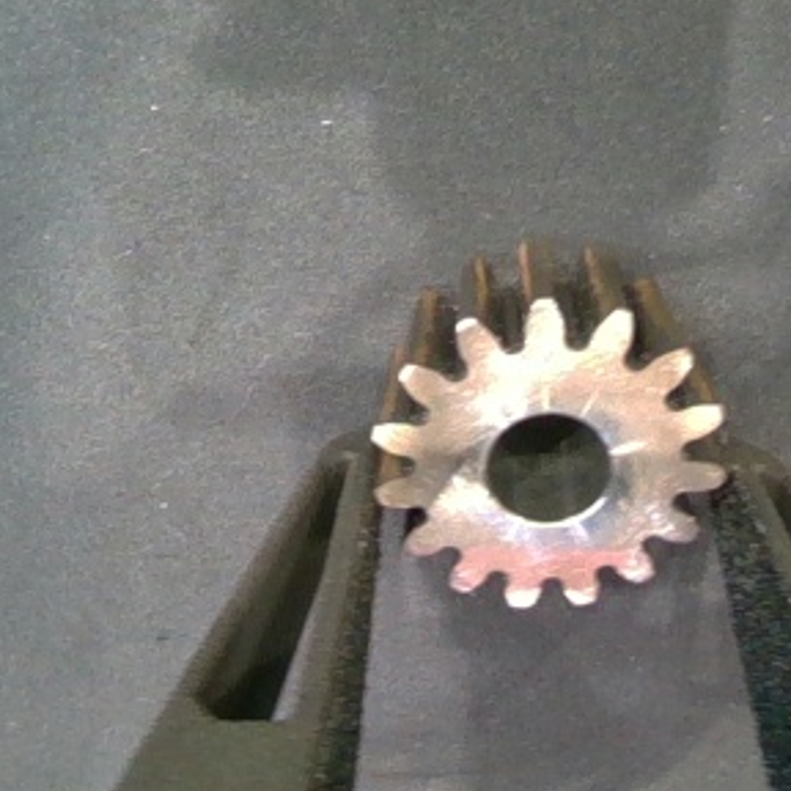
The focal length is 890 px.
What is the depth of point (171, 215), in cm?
11.5
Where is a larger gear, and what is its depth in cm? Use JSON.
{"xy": [547, 380], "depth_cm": 10.1}
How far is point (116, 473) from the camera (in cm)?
13.4
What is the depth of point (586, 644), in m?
0.151
